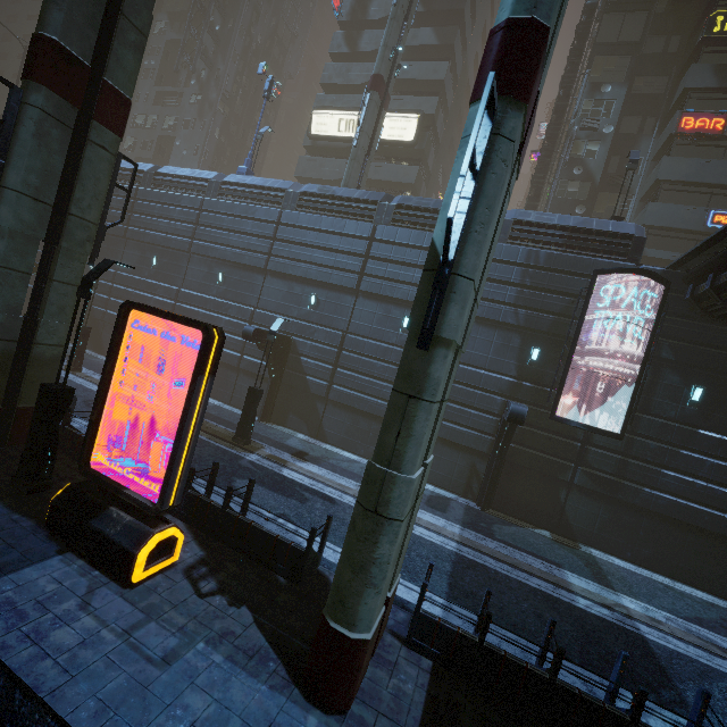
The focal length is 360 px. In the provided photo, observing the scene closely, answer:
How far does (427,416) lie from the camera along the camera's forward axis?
5.24 meters

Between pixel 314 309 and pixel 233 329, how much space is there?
5312mm

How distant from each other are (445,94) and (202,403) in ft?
121

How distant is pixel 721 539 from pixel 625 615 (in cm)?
696

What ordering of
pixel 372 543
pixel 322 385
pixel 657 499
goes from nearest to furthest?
1. pixel 372 543
2. pixel 657 499
3. pixel 322 385

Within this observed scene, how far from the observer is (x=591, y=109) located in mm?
26344

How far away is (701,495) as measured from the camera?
551 inches

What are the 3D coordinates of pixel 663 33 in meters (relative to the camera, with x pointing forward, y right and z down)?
(26.41, 21.83, -23.97)

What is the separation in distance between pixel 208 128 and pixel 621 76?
133ft

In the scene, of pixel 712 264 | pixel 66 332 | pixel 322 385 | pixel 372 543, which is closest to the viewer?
pixel 372 543

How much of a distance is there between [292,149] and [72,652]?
90.6 metres

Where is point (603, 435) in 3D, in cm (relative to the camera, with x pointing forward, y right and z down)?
(1416, 936, 281)

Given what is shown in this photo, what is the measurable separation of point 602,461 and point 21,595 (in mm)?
17995

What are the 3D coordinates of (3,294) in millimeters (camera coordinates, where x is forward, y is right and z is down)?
(8938, -8840, -1690)

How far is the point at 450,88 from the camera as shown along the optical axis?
107 ft

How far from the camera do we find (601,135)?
2594 cm

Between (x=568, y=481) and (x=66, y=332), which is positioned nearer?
(x=66, y=332)

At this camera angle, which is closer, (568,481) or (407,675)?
(407,675)

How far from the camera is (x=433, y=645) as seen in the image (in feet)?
22.4

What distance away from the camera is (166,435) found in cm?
1409

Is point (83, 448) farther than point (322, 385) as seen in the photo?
No

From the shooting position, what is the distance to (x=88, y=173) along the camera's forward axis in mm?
9812

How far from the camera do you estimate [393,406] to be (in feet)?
17.6
